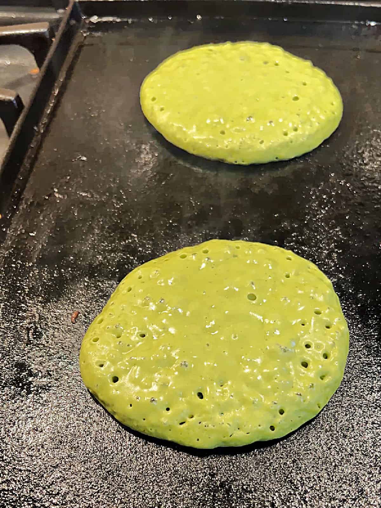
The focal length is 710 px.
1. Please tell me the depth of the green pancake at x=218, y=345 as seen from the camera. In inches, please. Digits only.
12.7
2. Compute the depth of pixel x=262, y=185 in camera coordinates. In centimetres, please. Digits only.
39.7
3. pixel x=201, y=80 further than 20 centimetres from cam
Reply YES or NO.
YES.
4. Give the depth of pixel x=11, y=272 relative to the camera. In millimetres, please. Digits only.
368
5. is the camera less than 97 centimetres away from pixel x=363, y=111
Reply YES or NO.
YES.
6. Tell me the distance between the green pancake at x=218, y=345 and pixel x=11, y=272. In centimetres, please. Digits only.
11.8
